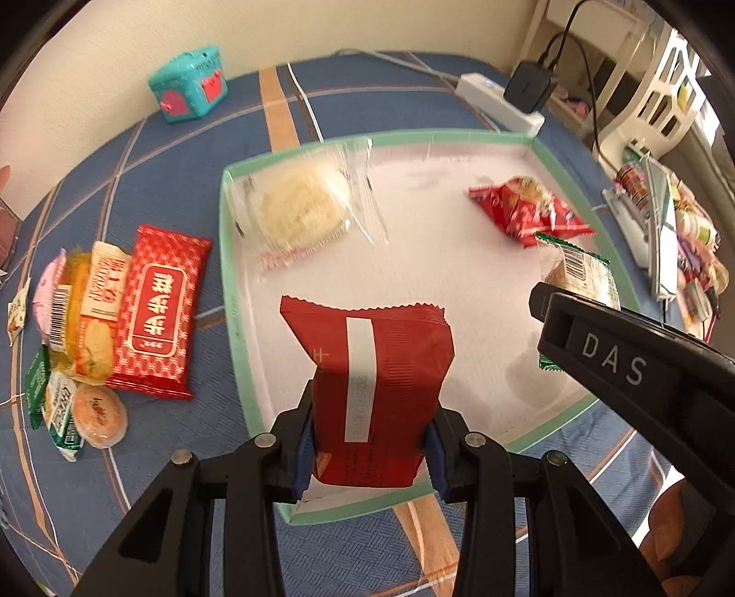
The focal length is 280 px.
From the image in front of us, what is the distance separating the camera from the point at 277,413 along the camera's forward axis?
150 millimetres

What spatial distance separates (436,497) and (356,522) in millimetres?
49

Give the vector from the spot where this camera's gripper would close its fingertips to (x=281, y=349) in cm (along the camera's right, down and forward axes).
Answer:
(-5.0, -1.5, 3.0)

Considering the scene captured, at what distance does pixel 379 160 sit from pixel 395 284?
11.2 centimetres

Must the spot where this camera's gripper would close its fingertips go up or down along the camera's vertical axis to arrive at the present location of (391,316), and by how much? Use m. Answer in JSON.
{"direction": "up", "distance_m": 0.034}

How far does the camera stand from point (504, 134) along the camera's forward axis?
20.2cm

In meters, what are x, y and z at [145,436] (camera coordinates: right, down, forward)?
(-0.152, 0.083, 0.137)

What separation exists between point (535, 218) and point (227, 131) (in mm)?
294

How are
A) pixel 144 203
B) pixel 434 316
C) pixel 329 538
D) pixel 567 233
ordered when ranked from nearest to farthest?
pixel 434 316, pixel 329 538, pixel 567 233, pixel 144 203

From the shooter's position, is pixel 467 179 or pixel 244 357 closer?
pixel 244 357

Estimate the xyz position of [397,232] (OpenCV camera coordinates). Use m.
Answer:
(0.021, -0.058, 0.189)

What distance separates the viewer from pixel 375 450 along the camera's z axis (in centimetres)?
9.3

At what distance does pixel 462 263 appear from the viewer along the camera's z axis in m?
0.184

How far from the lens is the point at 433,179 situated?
20.8 cm

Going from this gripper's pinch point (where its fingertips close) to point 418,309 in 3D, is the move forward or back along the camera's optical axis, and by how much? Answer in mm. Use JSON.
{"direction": "back", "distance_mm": 26}

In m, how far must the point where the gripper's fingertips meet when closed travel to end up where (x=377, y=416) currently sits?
0.043

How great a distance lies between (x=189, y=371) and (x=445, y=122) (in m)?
0.324

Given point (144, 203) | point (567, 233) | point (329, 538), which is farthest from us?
point (144, 203)

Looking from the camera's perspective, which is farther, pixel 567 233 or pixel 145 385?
pixel 567 233

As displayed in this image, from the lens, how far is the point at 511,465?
6.9cm

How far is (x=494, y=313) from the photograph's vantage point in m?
0.175

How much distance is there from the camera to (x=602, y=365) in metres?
0.048

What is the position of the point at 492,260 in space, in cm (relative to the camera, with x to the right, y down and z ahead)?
(9.1, -4.0, 18.7)

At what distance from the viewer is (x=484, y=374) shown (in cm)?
16.2

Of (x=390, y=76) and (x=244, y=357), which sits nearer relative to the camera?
(x=244, y=357)

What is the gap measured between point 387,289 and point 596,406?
0.612 feet

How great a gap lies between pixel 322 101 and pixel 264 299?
0.759 feet
